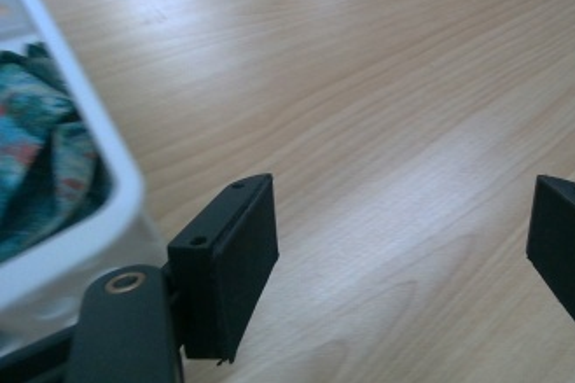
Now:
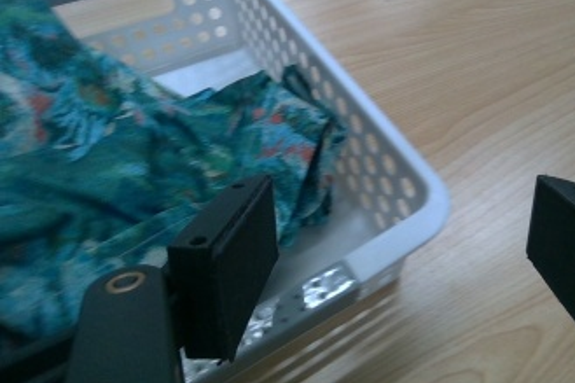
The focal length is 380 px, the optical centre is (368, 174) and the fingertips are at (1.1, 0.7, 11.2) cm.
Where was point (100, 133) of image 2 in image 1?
out of view
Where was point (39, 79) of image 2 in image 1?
out of view
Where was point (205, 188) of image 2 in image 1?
out of view
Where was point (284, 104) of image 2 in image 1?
[15, 91]
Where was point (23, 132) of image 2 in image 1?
out of view
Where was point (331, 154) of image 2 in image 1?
[68, 152]
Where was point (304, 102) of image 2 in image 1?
[47, 87]
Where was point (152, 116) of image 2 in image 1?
out of view
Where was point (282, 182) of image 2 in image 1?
out of view
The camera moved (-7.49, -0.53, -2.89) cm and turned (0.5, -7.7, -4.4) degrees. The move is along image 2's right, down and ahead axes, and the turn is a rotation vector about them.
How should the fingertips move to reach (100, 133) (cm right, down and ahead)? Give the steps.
Match in image 1: out of view, so can't triangulate
Depth ≈ 16.4 cm
Right of the camera = (x − centre x) × depth ÷ focal length = (100 − 368) × 16.4 ÷ 380 = -11.6 cm
Down from the camera = (y − centre y) × depth ÷ focal length = (133 − 174) × 16.4 ÷ 380 = -1.8 cm
From the fingertips = (right, down, depth) − fingertips = (-11.6, -1.8, 16.4) − (1.1, 0.7, 11.2) = (-12.7, -2.5, 5.2) cm
Between the fingers? no
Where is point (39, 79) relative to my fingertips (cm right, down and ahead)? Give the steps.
Match in image 1: out of view, so can't triangulate
Depth ≈ 16.6 cm
Right of the camera ≈ -14.6 cm
Down from the camera ≈ -4.2 cm
From the fingertips = (right, down, depth) − fingertips = (-14.6, -4.2, 16.6) − (1.1, 0.7, 11.2) = (-15.7, -4.9, 5.4) cm
Between the fingers? no
